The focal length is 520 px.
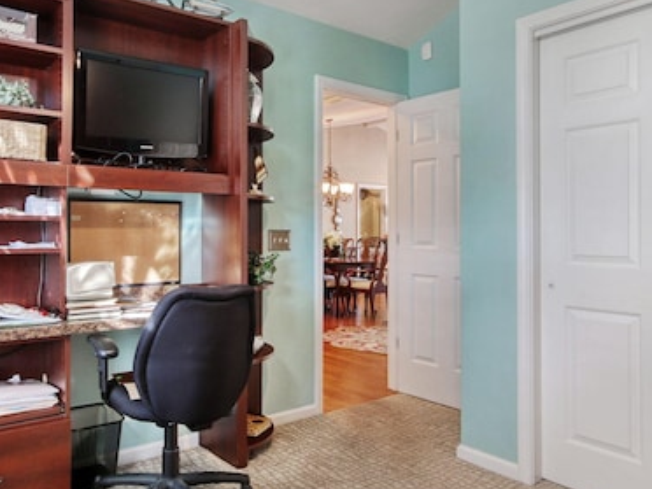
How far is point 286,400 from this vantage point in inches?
137

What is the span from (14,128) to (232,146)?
1.06 metres

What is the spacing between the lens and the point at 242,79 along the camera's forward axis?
2.63 metres

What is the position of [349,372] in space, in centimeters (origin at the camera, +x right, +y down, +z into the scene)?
(17, 109, 466)

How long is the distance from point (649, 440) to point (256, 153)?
2.35m

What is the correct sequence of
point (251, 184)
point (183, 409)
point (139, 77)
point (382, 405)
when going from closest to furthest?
point (183, 409) → point (139, 77) → point (251, 184) → point (382, 405)

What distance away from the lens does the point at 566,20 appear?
2.61m

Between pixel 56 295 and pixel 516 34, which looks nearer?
pixel 56 295

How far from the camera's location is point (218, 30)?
9.02 ft

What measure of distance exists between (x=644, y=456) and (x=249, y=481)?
174 cm

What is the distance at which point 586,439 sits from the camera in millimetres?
2733

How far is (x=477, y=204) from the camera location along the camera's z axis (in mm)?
2972

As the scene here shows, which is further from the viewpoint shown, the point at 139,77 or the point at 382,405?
the point at 382,405

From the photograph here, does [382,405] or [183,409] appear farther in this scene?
[382,405]

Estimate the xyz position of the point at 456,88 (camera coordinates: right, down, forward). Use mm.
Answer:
(916, -1130, 3870)

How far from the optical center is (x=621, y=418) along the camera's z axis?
262 centimetres

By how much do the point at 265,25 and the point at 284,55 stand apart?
23cm

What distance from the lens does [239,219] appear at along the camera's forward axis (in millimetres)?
2637

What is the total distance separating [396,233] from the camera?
418cm

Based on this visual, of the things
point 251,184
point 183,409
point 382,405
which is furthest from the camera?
point 382,405

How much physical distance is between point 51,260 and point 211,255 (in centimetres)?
87

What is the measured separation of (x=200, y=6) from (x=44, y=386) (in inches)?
78.9

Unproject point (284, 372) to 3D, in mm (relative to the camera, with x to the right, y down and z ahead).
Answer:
(-286, 827, 3463)
